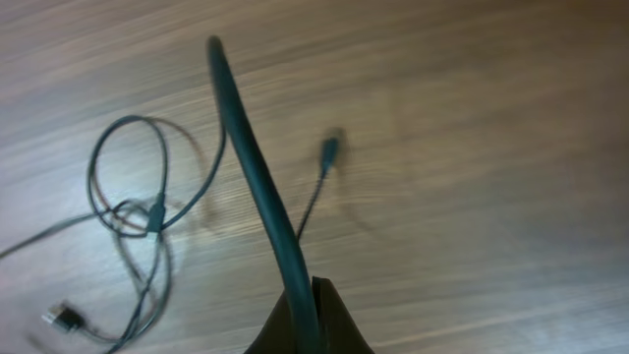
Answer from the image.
Input: Please determine whether the surface at 21,187 is closer to the camera than the surface at 344,269. Return a boolean.
Output: false
Input: Estimate how far from the lens the surface at 316,233 is. I need it in cm. Just the number.
Output: 28.9
Input: i need the depth for the surface at 291,122
I need it in cm. Just the number.
Output: 30.2
Input: How much distance lies between the surface at 21,187 and the surface at 492,79, point to point, in cm? Just the number.
Output: 47.7
